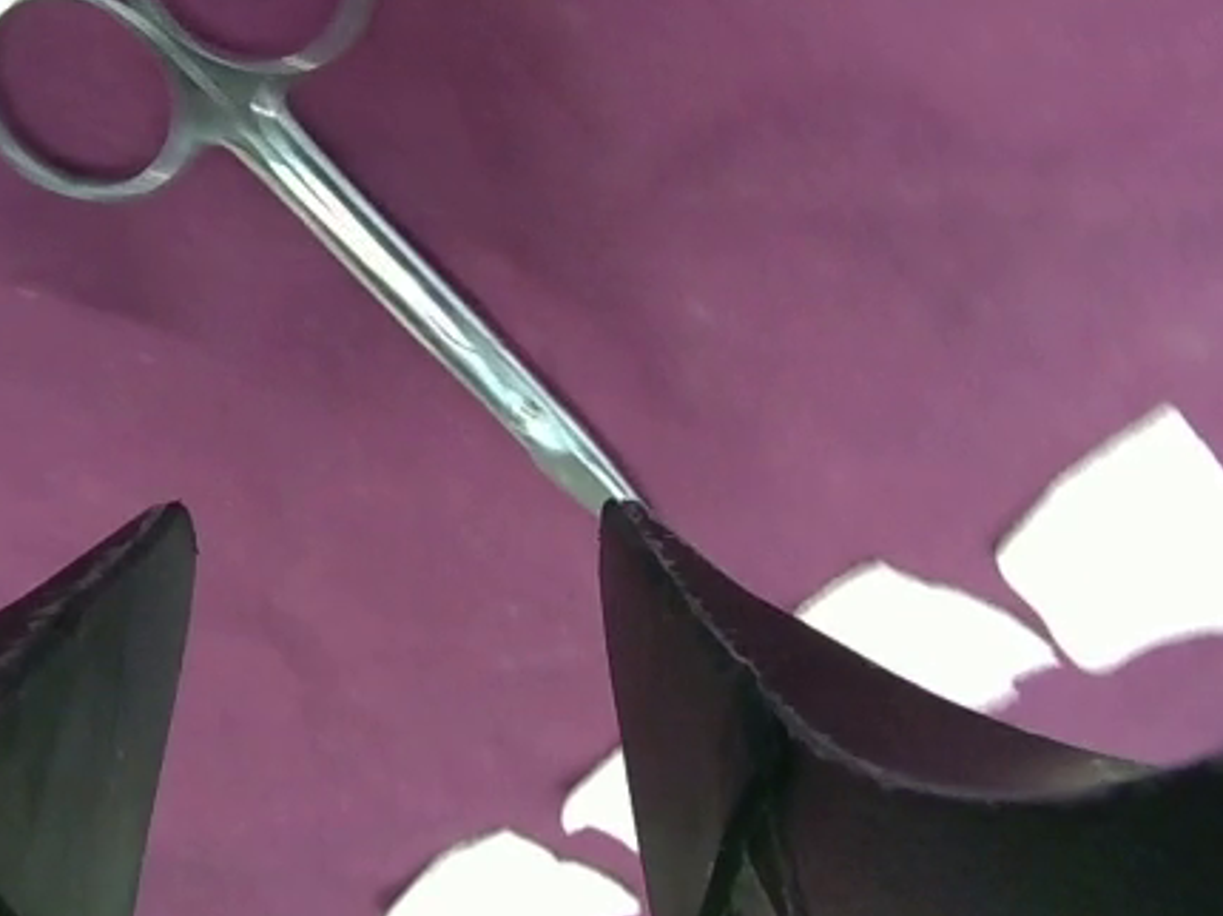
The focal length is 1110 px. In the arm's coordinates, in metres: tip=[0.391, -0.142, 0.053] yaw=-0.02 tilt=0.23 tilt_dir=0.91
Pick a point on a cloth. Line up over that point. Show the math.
Cloth: pixel (854, 55)
Spot straight below the gripper: (373, 353)
Error right in the picture: about 0.070 m
Error up in the picture: about 0.047 m
Picture right, in the arm's axes = (cos(yaw), sin(yaw)) = (cos(-0.02), sin(-0.02)) = (1.000, -0.020)
Picture up, in the arm's axes = (-sin(yaw), cos(yaw)) = (0.020, 1.000)
Move = error right * picture right + error up * picture up = 0.070 * (1.000, -0.020) + 0.047 * (0.020, 1.000) = (0.071, 0.046) m
New position = tip + move = (0.391, -0.142) + (0.071, 0.046) = (0.462, -0.096) m
Distance to move = sqrt(0.071^2 + 0.046^2) = 0.085 m
Lined up to begin with (within 0.02 m)? 0.085 >= 0.02, so no
